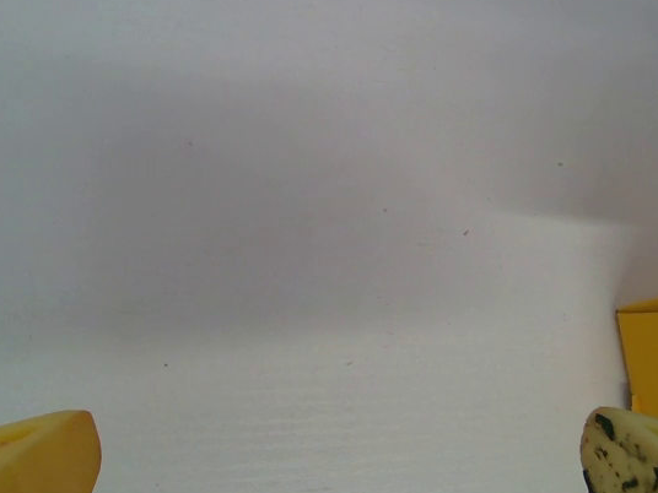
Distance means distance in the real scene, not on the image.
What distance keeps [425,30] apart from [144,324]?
162 mm

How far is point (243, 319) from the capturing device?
0.554 ft

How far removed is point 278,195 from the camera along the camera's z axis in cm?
17.9

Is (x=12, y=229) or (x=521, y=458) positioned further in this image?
(x=521, y=458)

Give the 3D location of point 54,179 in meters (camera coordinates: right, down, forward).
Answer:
(-0.092, -0.022, 0.162)

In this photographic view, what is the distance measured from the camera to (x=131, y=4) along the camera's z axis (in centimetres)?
17.7

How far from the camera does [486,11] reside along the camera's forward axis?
0.213 metres

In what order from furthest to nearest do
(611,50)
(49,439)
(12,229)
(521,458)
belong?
1. (611,50)
2. (521,458)
3. (12,229)
4. (49,439)

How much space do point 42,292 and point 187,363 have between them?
0.052 meters

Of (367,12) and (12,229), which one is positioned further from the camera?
(367,12)

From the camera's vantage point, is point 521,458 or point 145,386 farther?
point 521,458

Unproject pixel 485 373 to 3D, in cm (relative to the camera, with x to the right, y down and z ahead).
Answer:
(6.1, 5.0, 18.6)

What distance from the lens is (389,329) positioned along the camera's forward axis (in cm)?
18.0

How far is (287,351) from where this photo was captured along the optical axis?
17.1cm

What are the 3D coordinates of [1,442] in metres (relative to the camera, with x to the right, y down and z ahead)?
(-0.053, 0.032, 0.077)

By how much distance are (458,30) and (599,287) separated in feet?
0.415

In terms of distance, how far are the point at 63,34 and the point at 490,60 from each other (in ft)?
0.552

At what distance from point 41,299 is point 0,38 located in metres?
0.091

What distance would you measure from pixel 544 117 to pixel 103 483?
0.221 metres

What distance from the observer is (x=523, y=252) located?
19.8cm

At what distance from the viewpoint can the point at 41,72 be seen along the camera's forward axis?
0.167 m

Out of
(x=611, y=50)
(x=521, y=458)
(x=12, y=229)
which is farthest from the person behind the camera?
(x=611, y=50)

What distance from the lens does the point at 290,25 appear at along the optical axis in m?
0.190
